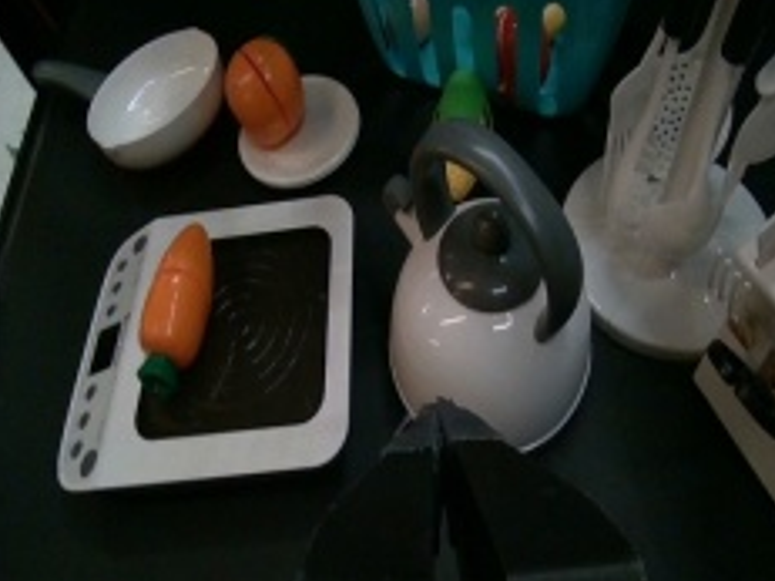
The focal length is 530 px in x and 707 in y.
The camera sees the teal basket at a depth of 35.0 cm.
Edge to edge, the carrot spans 3.3 cm.
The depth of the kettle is 26.6 cm.
